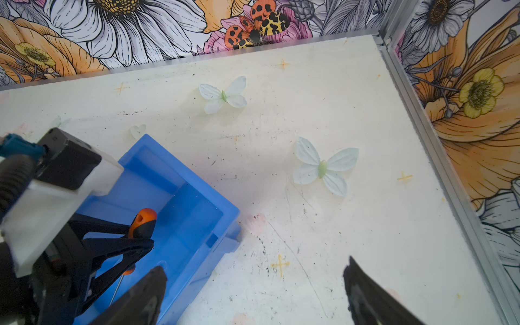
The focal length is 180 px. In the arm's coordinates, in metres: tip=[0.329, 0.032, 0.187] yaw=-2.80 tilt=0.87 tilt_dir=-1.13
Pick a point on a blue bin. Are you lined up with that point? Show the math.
Blue bin: pixel (197, 229)
Spot straight below the gripper: (268, 261)
Offset right in the image ≈ -0.109 m
Offset up in the image ≈ 0.043 m
Image right, in the arm's axes = (cos(yaw), sin(yaw)) = (cos(-2.80), sin(-2.80)) = (-0.942, -0.335)
Image up, in the arm's axes = (-sin(yaw), cos(yaw)) = (0.335, -0.942)
Move = offset right × image right + offset up × image up = -0.109 × (-0.942, -0.335) + 0.043 × (0.335, -0.942) = (0.117, -0.004) m
Target = tip + move = (0.329, 0.032) + (0.117, -0.004) = (0.446, 0.028) m
Distance to move = √(0.117² + (-0.004)²) = 0.117 m
Lined up (within 0.02 m)? 0.117 ≥ 0.02, so no
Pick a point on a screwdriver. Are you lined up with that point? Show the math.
Screwdriver: pixel (143, 225)
Spot straight below the gripper: (268, 261)
Offset right in the image ≈ -0.138 m
Offset up in the image ≈ 0.038 m
Image right, in the arm's axes = (cos(yaw), sin(yaw)) = (cos(-2.80), sin(-2.80)) = (-0.942, -0.335)
Image up, in the arm's axes = (-sin(yaw), cos(yaw)) = (0.335, -0.942)
Move = offset right × image right + offset up × image up = -0.138 × (-0.942, -0.335) + 0.038 × (0.335, -0.942) = (0.143, 0.010) m
Target = tip + move = (0.329, 0.032) + (0.143, 0.010) = (0.472, 0.042) m
Distance to move = √(0.143² + 0.010²) = 0.143 m
Lined up (within 0.02 m)? 0.143 ≥ 0.02, so no
